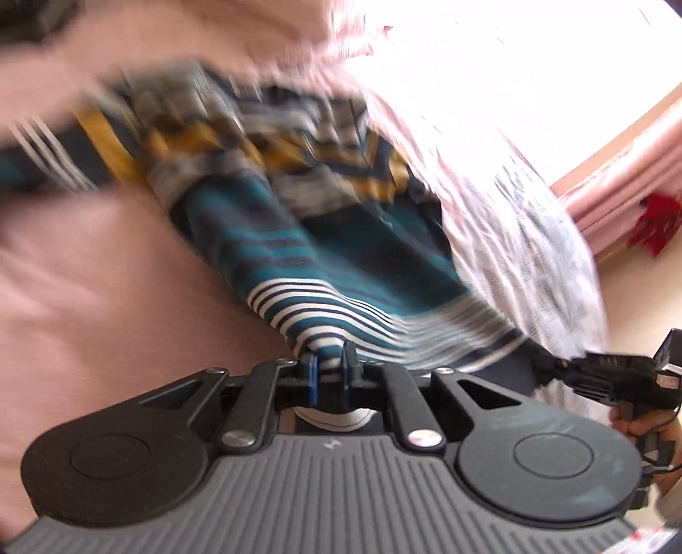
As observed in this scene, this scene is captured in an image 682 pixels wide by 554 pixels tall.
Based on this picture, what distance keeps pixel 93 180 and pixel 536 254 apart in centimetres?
87.9

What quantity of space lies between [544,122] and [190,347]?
2.625 metres

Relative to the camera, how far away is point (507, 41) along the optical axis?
1.512m

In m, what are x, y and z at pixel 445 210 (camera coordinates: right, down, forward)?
(0.208, -0.109, 0.545)

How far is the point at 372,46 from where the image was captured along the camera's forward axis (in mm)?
707

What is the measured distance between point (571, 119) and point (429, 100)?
1847 mm

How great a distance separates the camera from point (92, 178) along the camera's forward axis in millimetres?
247

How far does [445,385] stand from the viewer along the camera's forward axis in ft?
0.272

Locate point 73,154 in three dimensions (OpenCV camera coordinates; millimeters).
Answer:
(-265, -120, 235)

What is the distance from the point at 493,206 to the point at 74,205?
2.530 feet

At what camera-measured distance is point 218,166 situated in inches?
10.72

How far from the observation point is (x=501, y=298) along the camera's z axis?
0.514 meters

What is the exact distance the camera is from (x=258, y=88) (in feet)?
1.471

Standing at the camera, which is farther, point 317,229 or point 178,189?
point 317,229

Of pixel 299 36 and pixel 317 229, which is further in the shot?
pixel 299 36

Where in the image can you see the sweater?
[324, 239]

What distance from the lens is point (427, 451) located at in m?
0.056

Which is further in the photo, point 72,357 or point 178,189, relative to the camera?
point 178,189
